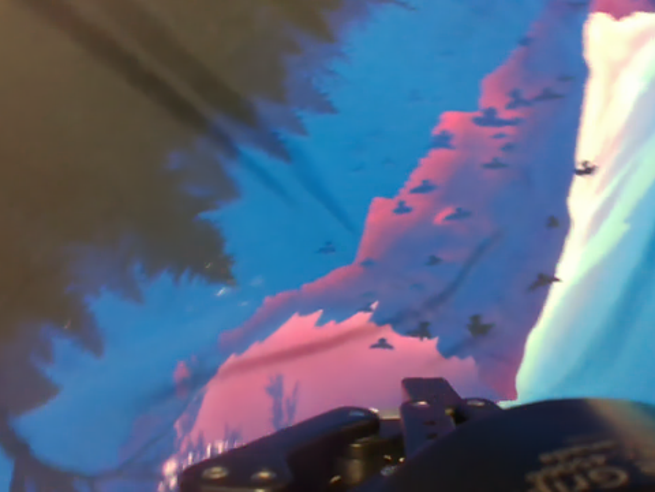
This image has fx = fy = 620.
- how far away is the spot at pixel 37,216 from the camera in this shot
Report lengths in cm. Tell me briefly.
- About 39.0 cm from the camera.
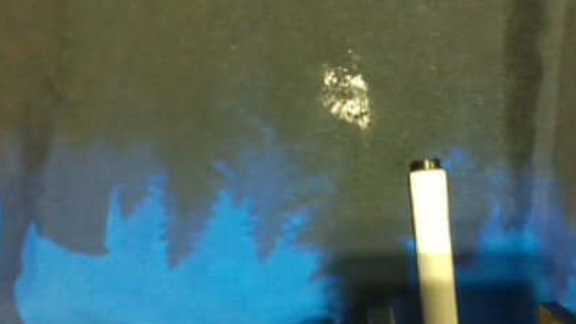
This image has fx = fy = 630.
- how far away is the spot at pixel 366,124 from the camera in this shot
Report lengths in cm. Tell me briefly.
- About 27.9 cm from the camera.
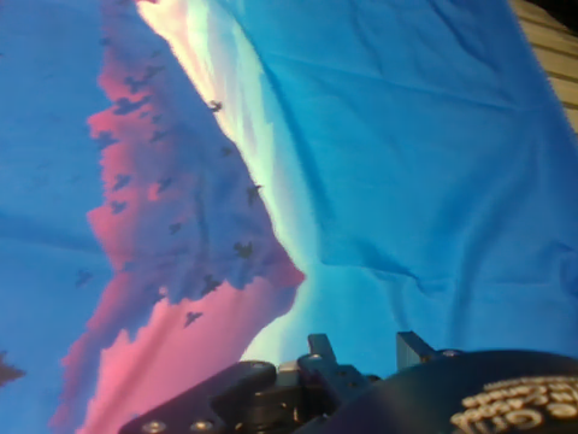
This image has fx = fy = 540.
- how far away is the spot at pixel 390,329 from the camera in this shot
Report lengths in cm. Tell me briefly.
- About 39.2 cm from the camera.
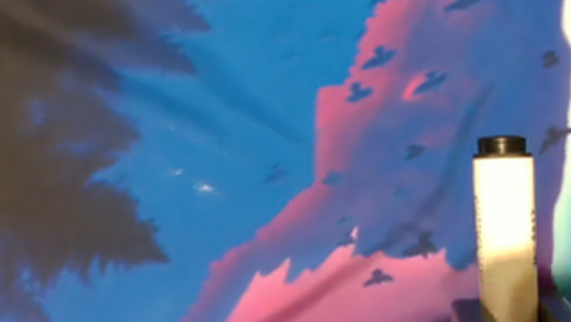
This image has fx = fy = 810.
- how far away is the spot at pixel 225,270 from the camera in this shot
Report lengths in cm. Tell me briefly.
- About 38.5 cm from the camera.
